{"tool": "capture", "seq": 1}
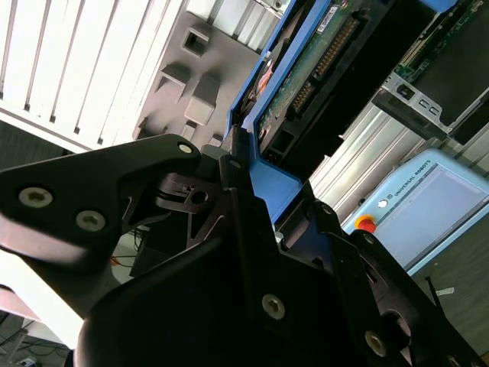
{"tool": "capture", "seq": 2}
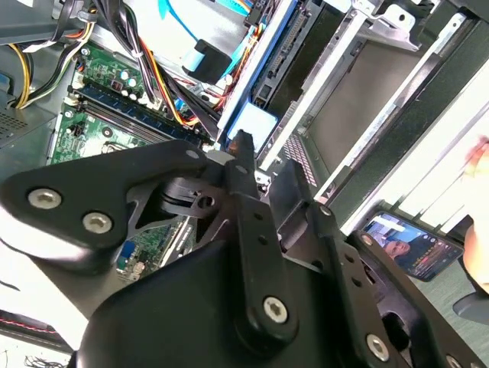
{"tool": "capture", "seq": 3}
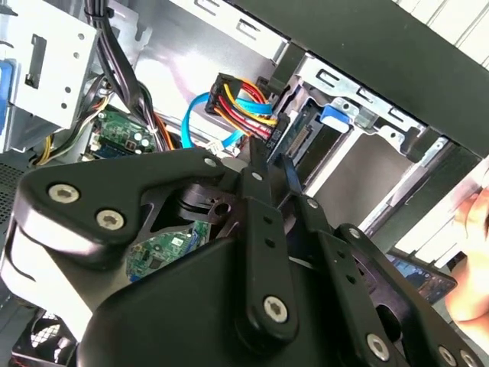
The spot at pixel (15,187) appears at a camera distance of 30.0 centimeters.
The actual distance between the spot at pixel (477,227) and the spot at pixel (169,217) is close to 41.7 centimeters.
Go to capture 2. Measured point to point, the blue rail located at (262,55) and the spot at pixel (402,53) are 10.8 centimeters apart.
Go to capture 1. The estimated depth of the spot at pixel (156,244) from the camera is 124.7 centimeters.
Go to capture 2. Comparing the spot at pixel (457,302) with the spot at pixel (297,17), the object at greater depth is the spot at pixel (457,302).
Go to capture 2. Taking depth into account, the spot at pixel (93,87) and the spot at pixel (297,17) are 23.1 centimeters apart.
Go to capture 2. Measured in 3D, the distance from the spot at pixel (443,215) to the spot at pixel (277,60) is 36.9 centimeters.
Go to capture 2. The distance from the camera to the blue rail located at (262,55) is 17.8 centimeters.
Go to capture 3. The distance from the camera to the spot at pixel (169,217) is 11.0 centimeters.
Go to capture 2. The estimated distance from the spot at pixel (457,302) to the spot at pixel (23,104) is 89.5 centimeters.
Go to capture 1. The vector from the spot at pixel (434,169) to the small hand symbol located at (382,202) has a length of 9.8 centimeters.
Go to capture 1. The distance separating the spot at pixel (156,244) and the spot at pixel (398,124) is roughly 103.4 centimeters.
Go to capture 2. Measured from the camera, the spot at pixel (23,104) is 31.1 centimeters away.
